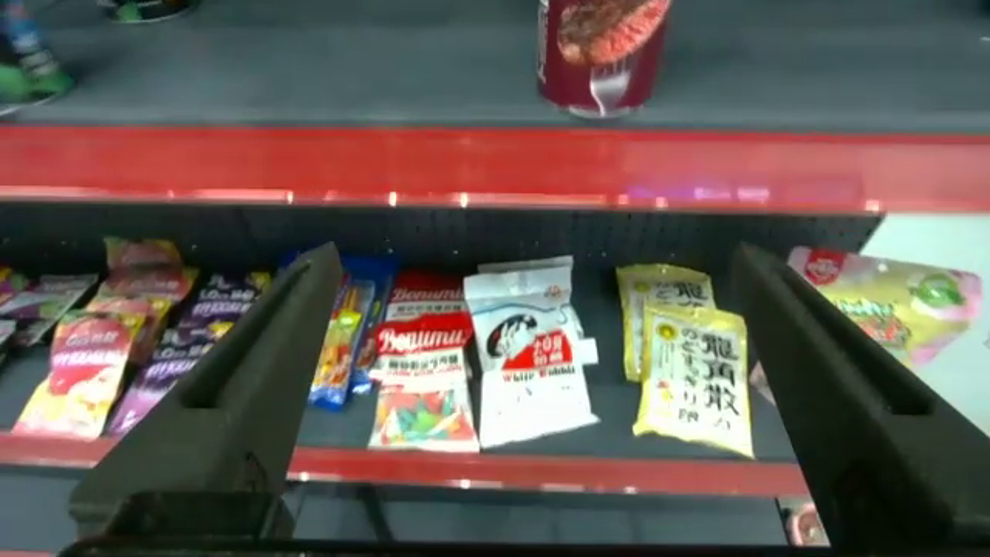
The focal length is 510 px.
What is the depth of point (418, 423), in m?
0.594
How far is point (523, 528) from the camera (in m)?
0.902
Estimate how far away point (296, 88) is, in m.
0.308
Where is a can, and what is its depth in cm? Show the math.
Position in the image: (599, 53)
Edges: (537, 59), (659, 59)
Apparent size = 659 - 537 = 122 px
Real size ≈ 6.3 cm
Depth = focal length * real size / apparent size = 510 * 6.3 / 122 = 26.3 cm
